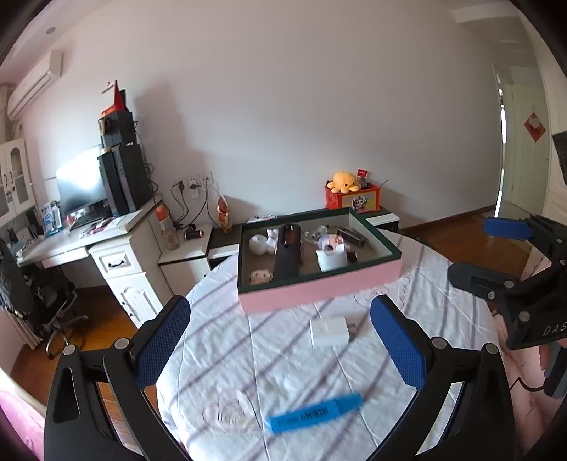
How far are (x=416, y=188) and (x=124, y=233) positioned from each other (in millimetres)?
2088

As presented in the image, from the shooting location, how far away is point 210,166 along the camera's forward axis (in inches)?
50.61

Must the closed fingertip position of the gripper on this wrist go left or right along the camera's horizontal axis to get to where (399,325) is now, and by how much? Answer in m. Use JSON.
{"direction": "right", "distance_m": 0.051}

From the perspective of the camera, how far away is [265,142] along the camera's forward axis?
1.28 metres

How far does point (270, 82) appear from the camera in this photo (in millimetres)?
1126

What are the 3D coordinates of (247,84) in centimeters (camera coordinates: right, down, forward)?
(-18.8, -91.7, 111.0)

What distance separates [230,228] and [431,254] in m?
1.18

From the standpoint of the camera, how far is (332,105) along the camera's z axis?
1.24 m

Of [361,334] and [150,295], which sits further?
[150,295]

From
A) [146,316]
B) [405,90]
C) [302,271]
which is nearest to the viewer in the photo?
[302,271]

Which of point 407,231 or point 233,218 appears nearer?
point 233,218

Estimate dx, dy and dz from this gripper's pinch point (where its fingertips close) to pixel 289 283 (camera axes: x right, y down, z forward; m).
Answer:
(0.017, 0.039, 0.188)

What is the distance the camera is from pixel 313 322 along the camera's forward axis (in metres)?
0.28

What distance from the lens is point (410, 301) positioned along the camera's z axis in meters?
0.29

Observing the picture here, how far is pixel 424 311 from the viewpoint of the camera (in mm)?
270

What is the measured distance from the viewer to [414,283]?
32.9 cm

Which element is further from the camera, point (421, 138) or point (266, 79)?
point (421, 138)

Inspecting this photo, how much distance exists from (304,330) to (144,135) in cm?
144.4

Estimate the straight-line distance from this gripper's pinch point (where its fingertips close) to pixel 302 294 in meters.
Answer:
0.21

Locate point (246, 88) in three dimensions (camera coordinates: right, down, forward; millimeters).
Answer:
(-198, -892, 1119)

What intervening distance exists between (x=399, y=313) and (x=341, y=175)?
1.29m

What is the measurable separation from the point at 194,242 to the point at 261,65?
46.37 inches

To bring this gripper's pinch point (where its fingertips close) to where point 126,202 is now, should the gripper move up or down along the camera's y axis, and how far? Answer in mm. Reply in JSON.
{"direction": "up", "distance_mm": 202}

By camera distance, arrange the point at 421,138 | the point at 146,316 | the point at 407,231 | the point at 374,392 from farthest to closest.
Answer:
the point at 407,231 > the point at 421,138 > the point at 146,316 > the point at 374,392

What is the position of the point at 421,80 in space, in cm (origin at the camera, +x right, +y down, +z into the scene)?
(120.5, -128.2, 119.1)

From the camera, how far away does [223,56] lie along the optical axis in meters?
1.00

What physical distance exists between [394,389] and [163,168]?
1.50 meters
